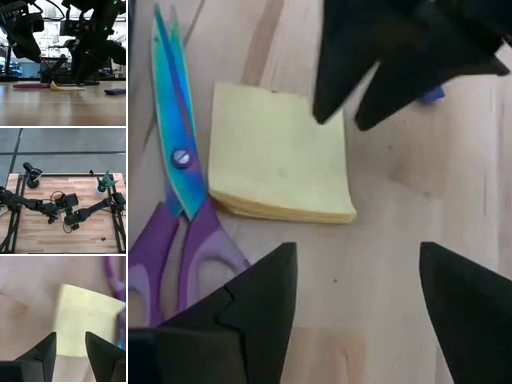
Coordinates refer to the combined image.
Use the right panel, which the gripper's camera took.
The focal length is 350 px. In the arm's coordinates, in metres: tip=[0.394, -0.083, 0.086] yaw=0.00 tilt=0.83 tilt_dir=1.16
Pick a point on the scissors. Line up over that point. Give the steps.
Scissors: pixel (180, 205)
Where the gripper would land: (289, 290)
Gap right in the picture ≈ -0.056 m
Gap up in the picture ≈ 0.036 m
Picture right, in the arm's axes = (cos(yaw), sin(yaw)) = (cos(0.00), sin(0.00)) = (1.000, 0.000)
Picture up, in the arm's axes = (-sin(yaw), cos(yaw)) = (0.000, 1.000)
Move = gap right × picture right + gap up × picture up = -0.056 × (1.000, 0.000) + 0.036 × (0.000, 1.000) = (-0.056, 0.036) m
New position = tip + move = (0.394, -0.083) + (-0.056, 0.036) = (0.338, -0.047) m
Length of the move = √((-0.056)² + 0.036²) = 0.067 m
Lined up to begin with (within 0.02 m)? 0.067 ≥ 0.02, so no
